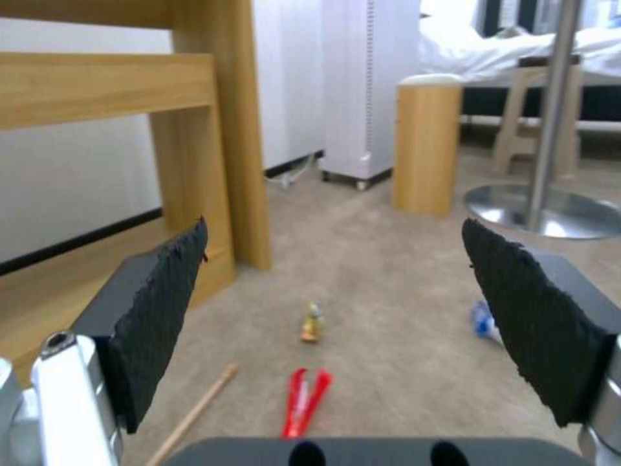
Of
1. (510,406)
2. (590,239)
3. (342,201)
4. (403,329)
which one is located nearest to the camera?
(510,406)

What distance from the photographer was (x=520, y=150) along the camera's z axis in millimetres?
1575

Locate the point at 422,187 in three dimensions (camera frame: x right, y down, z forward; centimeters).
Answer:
(42.7, -13.0, 120.9)

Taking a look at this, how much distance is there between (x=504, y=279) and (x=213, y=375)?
62.1 cm

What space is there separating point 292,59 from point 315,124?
1.086 ft

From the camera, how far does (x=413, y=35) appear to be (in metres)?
1.506

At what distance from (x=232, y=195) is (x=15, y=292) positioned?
1.730ft

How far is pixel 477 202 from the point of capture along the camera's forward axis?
1281 mm

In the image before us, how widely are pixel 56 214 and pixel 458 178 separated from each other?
5.512 ft

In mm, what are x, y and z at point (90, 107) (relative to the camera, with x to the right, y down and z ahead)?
(-390, -165, 549)

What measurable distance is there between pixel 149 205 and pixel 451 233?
1.134 m

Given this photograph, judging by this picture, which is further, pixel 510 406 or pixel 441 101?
pixel 441 101

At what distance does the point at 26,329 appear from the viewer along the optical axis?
60.6 centimetres

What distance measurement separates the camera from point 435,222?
3.818 ft

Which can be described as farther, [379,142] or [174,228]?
[379,142]

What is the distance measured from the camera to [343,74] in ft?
4.620

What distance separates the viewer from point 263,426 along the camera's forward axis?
0.532 meters

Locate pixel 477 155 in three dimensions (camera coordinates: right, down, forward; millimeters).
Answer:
(1038, -361, 1946)

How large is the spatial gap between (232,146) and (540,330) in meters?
0.842

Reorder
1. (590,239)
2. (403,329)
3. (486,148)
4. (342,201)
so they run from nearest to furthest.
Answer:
(403,329) < (590,239) < (342,201) < (486,148)

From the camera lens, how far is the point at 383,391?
57.1cm

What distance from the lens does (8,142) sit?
90.3 cm

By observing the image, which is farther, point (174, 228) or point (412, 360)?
point (174, 228)
